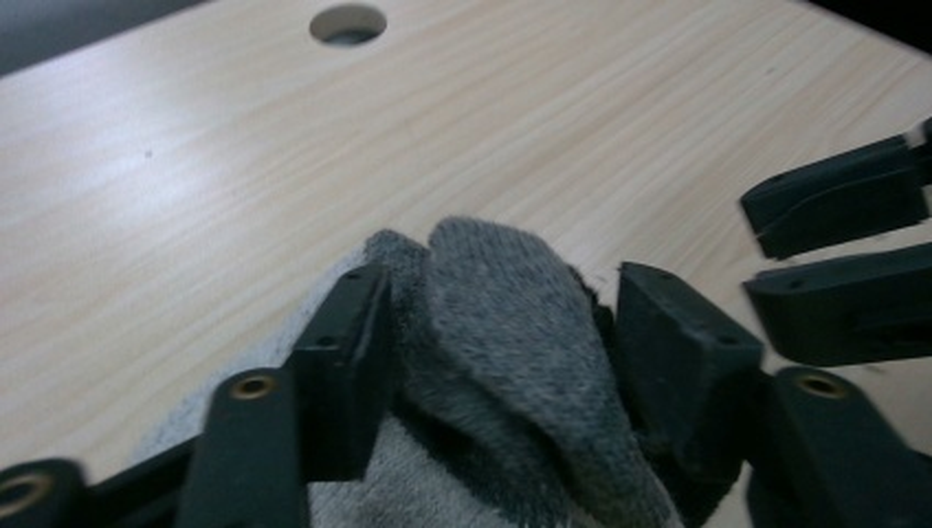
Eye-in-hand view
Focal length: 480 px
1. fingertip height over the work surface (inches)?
3.0
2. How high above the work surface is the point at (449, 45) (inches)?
0.0
